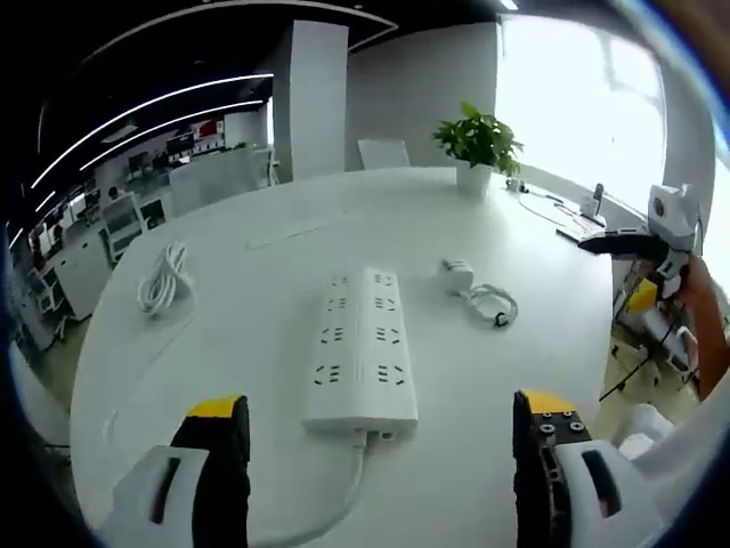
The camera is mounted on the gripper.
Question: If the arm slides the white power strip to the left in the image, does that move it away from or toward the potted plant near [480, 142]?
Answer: away from

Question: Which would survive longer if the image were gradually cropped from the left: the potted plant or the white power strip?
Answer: the potted plant

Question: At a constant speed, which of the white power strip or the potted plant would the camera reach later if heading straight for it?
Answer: the potted plant

